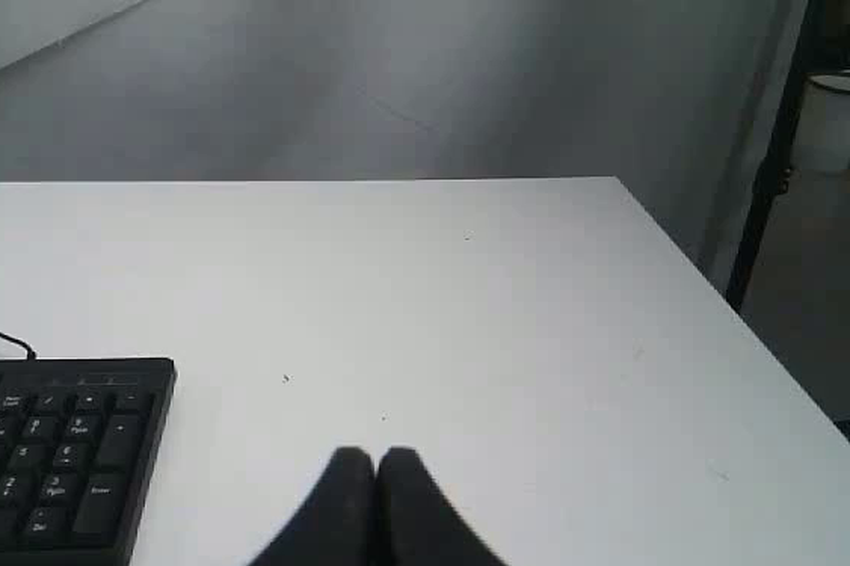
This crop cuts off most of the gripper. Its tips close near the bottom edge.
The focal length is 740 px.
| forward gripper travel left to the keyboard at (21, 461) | 199 mm. |
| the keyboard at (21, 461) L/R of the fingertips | Left. |
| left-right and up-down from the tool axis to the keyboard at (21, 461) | Left: 156 mm, down: 100 mm. |
